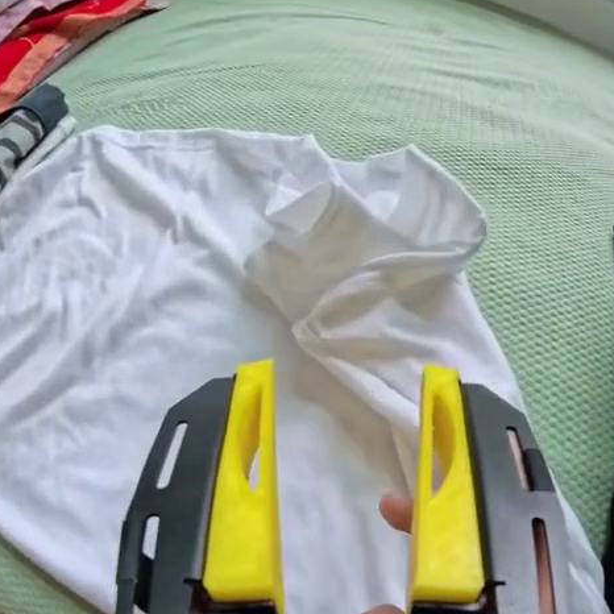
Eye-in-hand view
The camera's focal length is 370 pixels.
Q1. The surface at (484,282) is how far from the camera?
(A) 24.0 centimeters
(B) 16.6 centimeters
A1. (A) 24.0 centimeters

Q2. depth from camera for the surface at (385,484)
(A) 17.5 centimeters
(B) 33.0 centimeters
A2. (A) 17.5 centimeters

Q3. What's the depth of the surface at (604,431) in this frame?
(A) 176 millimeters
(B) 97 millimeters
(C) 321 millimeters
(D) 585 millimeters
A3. (A) 176 millimeters

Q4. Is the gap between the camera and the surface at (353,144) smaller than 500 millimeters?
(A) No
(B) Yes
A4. (B) Yes

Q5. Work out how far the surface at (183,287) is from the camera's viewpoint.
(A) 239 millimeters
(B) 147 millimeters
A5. (A) 239 millimeters

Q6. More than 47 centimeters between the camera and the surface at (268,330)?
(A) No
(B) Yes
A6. (A) No

